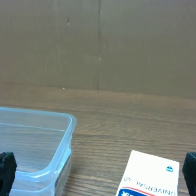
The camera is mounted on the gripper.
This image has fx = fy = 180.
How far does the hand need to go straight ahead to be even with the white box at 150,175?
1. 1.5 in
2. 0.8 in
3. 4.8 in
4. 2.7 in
3
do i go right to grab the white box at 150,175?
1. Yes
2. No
1
